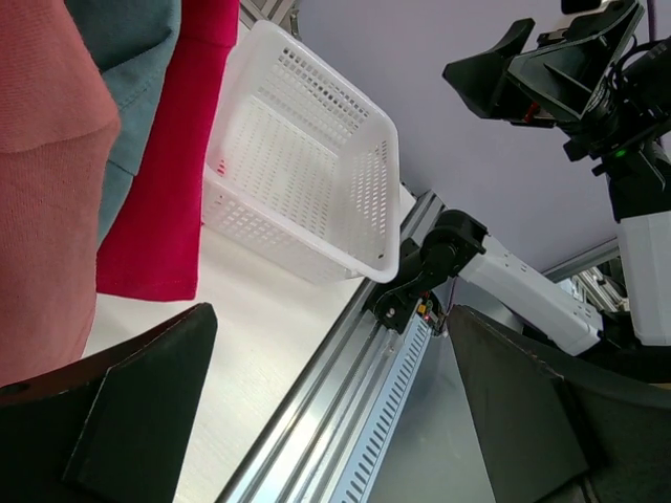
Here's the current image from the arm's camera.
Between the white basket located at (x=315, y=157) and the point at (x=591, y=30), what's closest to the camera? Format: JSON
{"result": "point at (x=591, y=30)"}
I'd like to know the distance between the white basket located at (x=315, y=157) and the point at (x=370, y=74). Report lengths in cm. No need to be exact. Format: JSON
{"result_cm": 26}
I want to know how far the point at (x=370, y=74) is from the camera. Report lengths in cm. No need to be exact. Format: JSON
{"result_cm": 79}
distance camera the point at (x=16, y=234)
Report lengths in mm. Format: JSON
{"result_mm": 129}
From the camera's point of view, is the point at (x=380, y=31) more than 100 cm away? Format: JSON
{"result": false}
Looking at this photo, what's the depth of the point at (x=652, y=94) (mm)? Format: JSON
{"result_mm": 375}
